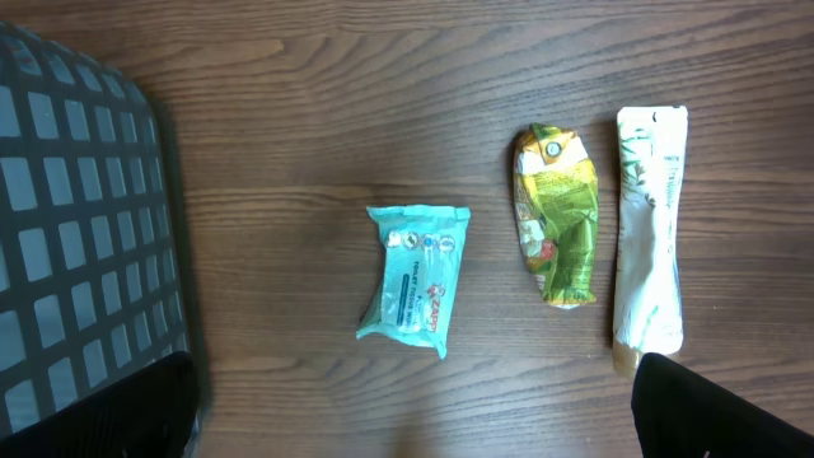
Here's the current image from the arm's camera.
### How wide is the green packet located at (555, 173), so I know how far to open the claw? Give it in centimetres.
approx. 6.4cm

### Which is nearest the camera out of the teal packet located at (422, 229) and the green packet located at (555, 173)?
the green packet

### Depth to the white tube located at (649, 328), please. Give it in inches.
approx. 12.2in

